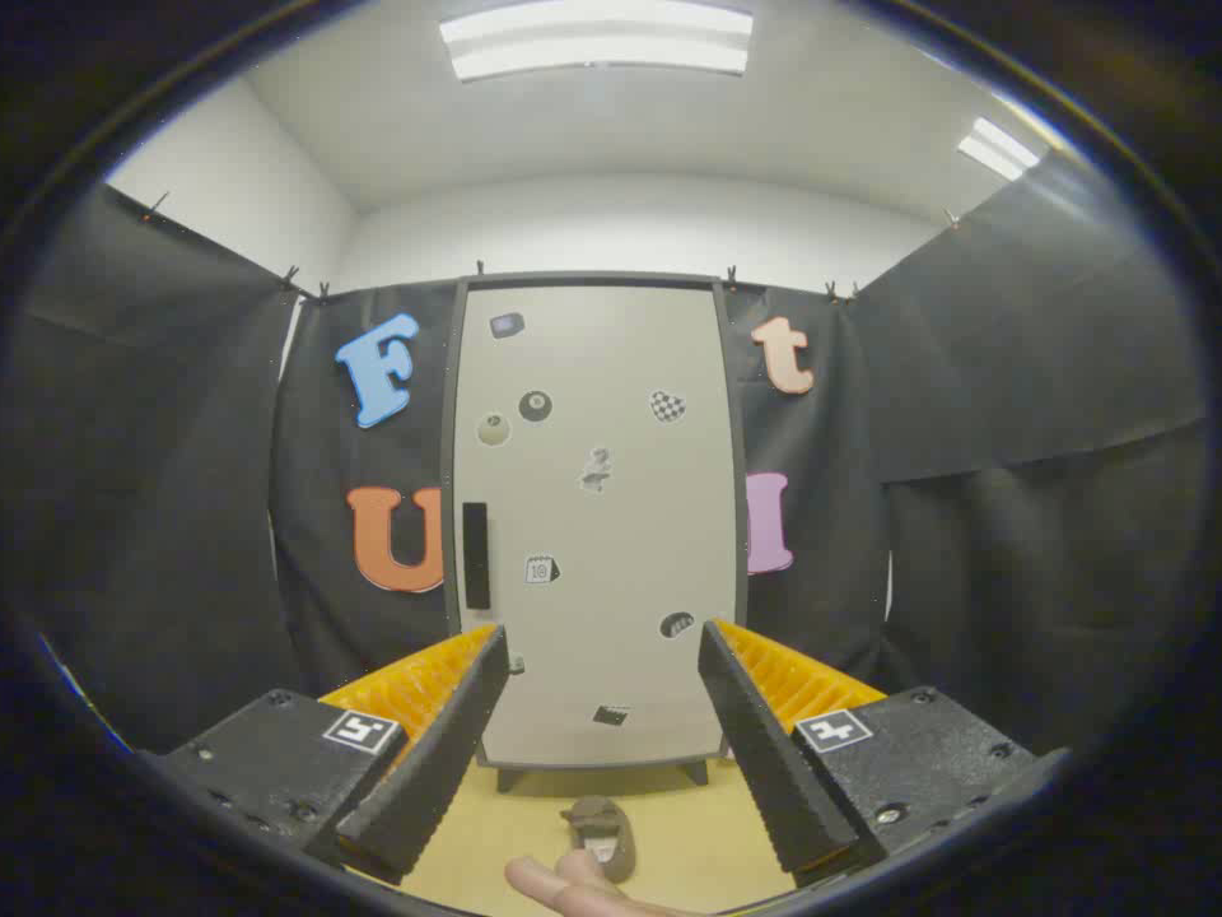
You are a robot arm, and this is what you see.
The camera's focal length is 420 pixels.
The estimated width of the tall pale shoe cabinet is 348 mm.
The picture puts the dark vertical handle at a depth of 468 mm.
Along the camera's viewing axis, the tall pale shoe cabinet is 490 mm out.
